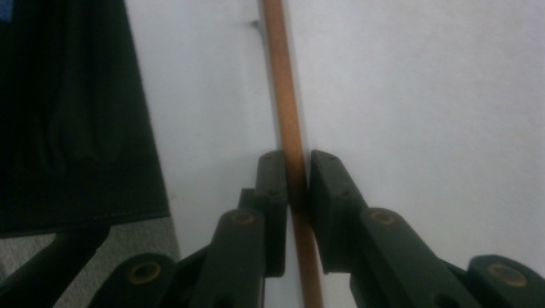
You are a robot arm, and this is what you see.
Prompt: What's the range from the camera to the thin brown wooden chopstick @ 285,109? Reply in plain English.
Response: That's 105 mm.

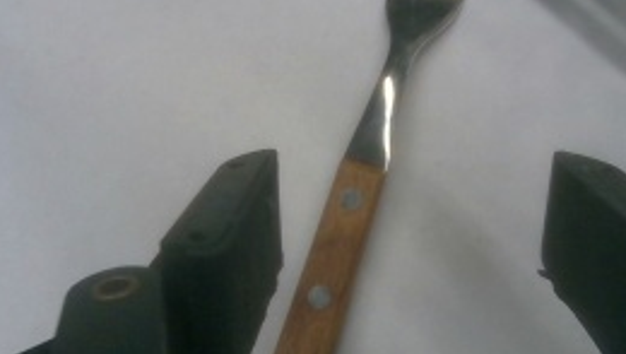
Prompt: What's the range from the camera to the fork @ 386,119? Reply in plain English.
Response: That's 153 mm.

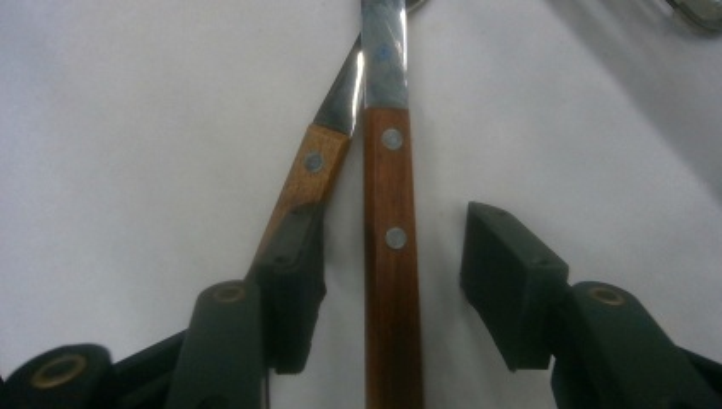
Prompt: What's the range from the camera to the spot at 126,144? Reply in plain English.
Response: That's 128 mm.

